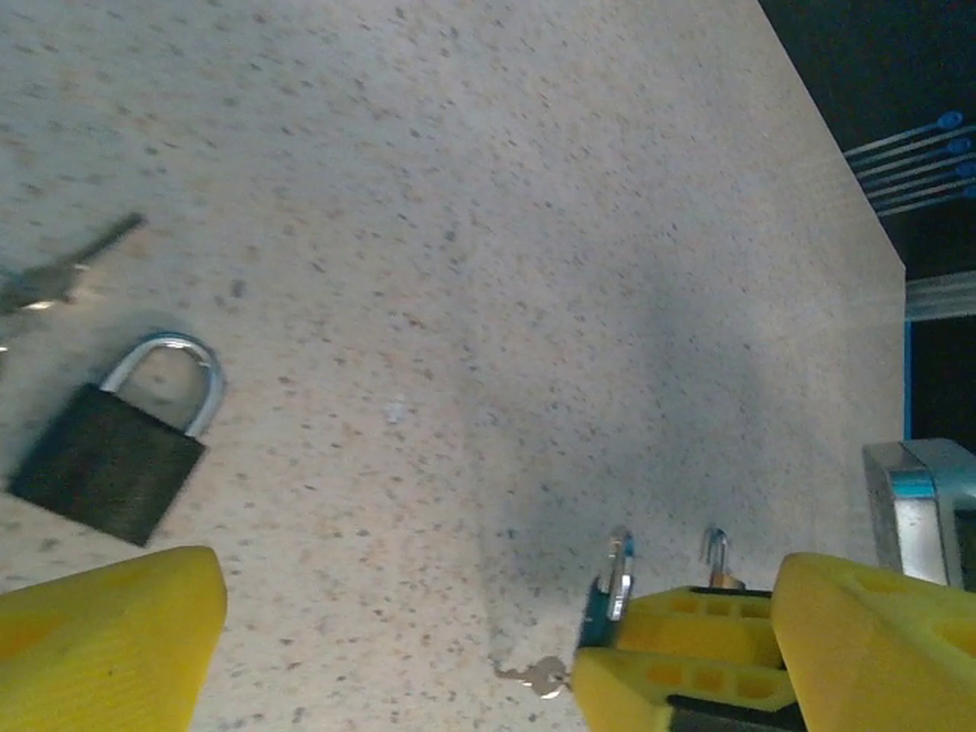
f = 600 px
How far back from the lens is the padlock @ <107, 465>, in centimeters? 13.5 cm
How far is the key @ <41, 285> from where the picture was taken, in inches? 5.4 in
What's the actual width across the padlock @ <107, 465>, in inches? 1.2 in
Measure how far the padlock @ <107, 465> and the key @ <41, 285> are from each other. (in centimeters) 4.5 cm
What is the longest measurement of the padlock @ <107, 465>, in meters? 0.050 m
